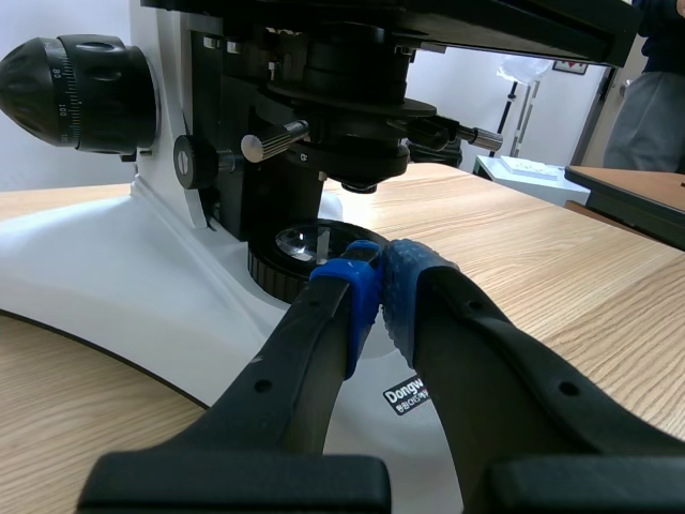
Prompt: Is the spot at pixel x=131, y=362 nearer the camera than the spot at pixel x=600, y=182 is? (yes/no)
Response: yes

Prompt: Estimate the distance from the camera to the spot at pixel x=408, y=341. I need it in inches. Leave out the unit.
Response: 4.5

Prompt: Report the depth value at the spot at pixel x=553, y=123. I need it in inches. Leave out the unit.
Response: 86.2

